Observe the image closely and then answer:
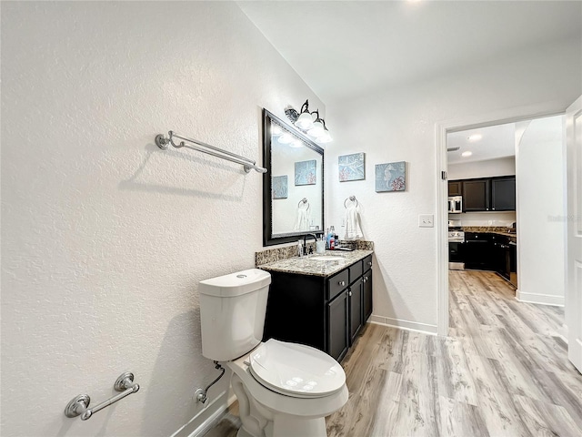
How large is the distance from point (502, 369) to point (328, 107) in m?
2.74

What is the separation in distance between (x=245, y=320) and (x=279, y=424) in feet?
1.51

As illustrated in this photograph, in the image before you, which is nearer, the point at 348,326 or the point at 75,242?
the point at 75,242

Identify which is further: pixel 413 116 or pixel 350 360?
pixel 413 116

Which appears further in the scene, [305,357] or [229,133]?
[229,133]

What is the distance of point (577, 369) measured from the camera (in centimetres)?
166

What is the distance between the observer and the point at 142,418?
3.26ft

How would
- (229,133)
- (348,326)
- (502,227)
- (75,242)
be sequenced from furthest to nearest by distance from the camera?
(502,227), (348,326), (229,133), (75,242)

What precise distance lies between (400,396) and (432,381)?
301 mm

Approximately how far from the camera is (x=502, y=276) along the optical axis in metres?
4.33

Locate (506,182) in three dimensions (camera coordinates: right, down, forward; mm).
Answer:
(4385, -729, 4918)

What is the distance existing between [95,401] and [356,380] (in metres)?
1.44

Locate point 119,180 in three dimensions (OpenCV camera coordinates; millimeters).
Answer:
(-659, -145, 931)

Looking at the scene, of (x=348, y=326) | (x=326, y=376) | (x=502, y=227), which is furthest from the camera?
(x=502, y=227)

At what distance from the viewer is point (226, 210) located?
1.43 metres

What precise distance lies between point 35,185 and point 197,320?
86 cm

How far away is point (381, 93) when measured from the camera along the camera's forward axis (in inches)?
96.9

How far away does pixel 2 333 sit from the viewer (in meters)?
0.67

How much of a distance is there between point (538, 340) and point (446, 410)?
4.85 ft

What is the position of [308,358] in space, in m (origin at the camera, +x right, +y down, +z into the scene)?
(0.08, 0.67, 1.15)

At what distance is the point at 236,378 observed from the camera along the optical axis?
1185 mm

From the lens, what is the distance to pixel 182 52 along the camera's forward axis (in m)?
1.18

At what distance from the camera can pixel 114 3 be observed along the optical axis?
924mm
